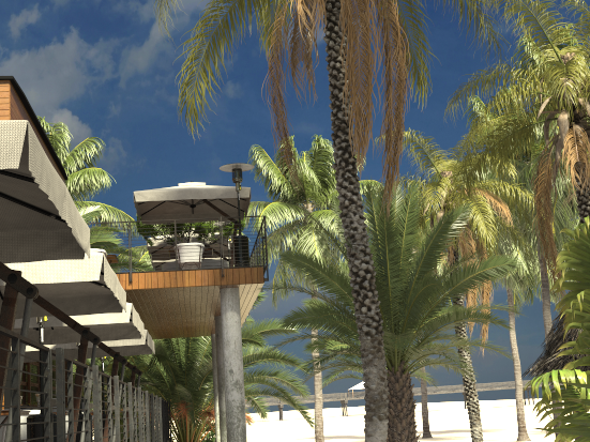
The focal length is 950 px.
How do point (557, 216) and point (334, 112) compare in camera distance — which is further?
point (557, 216)

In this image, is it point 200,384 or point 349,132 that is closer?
point 349,132

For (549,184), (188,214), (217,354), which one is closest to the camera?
(549,184)

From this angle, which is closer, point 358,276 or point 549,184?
point 358,276

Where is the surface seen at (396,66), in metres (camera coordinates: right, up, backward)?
(1.62, 2.45, -15.05)

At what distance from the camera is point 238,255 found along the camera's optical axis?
18.6 meters

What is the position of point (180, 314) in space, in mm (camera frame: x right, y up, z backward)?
(-2711, -2211, -22606)

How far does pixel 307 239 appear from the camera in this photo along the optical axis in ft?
151

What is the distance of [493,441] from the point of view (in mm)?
52284

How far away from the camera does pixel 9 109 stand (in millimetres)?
18040

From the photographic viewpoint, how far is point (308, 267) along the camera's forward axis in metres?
17.4

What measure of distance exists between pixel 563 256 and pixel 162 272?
34.6 ft

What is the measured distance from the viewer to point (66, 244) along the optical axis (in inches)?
248

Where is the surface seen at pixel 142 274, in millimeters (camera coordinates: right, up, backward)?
(-2847, -1005, -17903)

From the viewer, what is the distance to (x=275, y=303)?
154 feet

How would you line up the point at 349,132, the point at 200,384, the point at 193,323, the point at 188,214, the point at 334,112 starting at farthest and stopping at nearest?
the point at 200,384 → the point at 193,323 → the point at 188,214 → the point at 334,112 → the point at 349,132

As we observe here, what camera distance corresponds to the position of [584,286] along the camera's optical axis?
8725 mm

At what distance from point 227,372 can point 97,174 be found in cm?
2415

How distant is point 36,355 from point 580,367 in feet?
32.2

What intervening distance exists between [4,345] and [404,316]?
11.7 m

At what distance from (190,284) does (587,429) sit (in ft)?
54.7

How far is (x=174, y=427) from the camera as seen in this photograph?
32.0 metres

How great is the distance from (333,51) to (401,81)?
4.29ft
